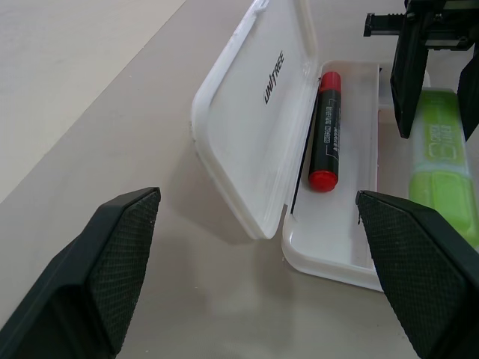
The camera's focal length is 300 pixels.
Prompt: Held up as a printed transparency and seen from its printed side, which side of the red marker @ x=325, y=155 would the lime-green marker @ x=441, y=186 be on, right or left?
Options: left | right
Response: right

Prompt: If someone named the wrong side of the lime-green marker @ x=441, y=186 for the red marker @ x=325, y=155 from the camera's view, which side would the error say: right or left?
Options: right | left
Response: right

